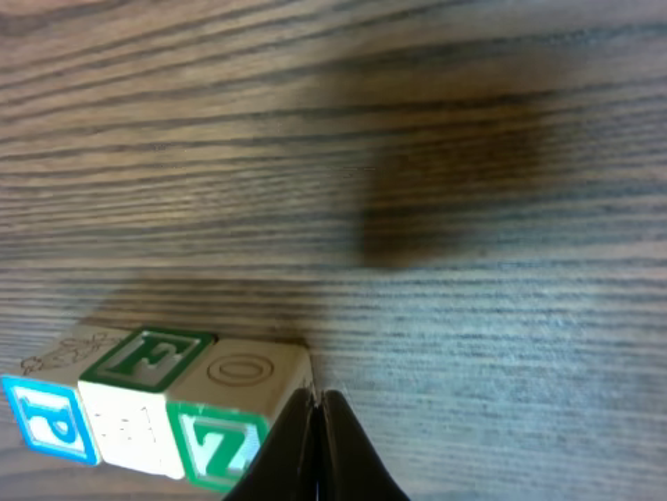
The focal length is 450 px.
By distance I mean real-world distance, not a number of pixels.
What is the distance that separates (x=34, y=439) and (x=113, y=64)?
0.117 m

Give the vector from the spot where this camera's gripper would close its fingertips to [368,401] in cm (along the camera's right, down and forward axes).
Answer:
(1.4, 1.0, 3.9)

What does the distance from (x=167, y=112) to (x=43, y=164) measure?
5.0 centimetres

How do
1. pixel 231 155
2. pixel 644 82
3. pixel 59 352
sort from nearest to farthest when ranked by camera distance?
pixel 644 82 → pixel 231 155 → pixel 59 352

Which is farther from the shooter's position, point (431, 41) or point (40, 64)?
point (40, 64)

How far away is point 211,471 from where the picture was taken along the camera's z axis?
0.387 feet

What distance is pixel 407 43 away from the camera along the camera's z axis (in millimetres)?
95

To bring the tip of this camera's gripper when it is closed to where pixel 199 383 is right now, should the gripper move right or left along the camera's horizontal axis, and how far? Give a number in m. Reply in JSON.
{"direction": "left", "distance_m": 0.032}

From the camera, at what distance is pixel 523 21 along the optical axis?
8.9 centimetres

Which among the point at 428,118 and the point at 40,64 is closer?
the point at 428,118

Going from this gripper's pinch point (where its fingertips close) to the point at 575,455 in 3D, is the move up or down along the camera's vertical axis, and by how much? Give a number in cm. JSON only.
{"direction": "down", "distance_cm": 2.0}

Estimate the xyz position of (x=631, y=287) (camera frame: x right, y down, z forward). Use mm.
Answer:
(66, 8, 102)

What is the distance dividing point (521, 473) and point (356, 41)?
0.402ft

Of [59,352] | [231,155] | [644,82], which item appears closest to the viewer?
[644,82]

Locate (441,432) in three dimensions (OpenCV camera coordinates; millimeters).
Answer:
(31, 52, 131)

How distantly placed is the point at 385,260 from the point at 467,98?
0.140ft

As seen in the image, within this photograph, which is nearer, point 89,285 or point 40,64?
point 40,64

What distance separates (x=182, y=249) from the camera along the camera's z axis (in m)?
0.131

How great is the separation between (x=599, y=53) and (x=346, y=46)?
5.0cm

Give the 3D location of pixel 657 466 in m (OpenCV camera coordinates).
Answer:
(0.082, 0.055, 0.117)

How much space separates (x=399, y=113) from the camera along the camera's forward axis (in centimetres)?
10.1

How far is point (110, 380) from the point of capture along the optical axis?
121 mm

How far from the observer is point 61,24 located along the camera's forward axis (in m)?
0.115

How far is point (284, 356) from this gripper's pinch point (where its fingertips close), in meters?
0.035

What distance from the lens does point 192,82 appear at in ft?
0.365

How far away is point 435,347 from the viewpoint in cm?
12.1

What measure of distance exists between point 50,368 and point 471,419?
0.408 feet
